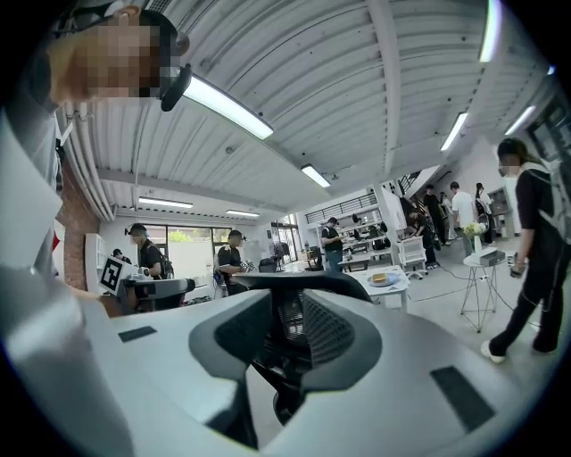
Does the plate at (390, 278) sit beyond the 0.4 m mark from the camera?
Yes.
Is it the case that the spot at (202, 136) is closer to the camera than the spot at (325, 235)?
Yes.
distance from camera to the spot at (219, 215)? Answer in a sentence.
In this image, the depth of the spot at (219, 215) is roughly 4.91 m.
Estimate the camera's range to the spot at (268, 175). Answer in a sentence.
The spot at (268, 175) appears at a camera distance of 2.94 m.
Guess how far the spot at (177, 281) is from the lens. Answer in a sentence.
In camera coordinates, the spot at (177, 281) has a depth of 0.19 m.
